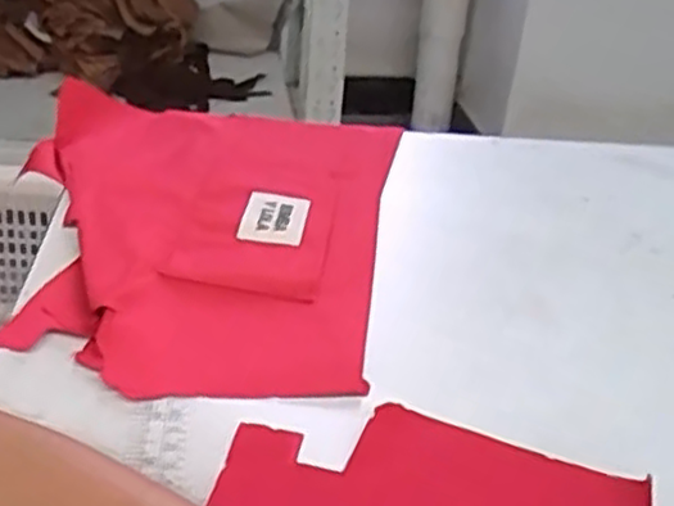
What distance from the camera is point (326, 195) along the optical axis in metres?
0.507

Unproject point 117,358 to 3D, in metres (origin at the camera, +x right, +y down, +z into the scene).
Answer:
(-0.095, 0.046, 0.375)

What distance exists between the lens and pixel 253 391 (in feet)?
1.221

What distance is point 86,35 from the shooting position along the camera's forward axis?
200.3 cm

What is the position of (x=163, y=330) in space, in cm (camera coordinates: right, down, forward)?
(-7.9, 3.6, 39.6)

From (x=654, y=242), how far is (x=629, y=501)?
0.734 ft

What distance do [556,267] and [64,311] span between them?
272 millimetres

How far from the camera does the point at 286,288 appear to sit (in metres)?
0.433

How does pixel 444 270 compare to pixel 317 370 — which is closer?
pixel 317 370

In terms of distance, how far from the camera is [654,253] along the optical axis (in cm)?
50.7

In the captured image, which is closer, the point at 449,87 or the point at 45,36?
the point at 45,36

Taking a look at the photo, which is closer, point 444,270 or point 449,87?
point 444,270

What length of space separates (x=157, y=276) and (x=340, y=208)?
12.1cm

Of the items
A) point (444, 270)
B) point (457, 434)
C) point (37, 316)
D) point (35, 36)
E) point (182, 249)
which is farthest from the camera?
point (35, 36)

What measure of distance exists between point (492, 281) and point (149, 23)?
1.690 metres

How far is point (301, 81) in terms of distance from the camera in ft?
7.433

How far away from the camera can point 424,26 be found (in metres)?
2.292

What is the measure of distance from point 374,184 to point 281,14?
5.805 feet

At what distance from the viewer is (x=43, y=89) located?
6.517 ft

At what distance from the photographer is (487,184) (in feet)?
1.853

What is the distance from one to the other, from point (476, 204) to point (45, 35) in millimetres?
1724

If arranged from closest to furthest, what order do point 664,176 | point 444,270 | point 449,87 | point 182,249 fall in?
point 182,249, point 444,270, point 664,176, point 449,87

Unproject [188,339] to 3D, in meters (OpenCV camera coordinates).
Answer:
(-0.068, 0.040, 0.397)
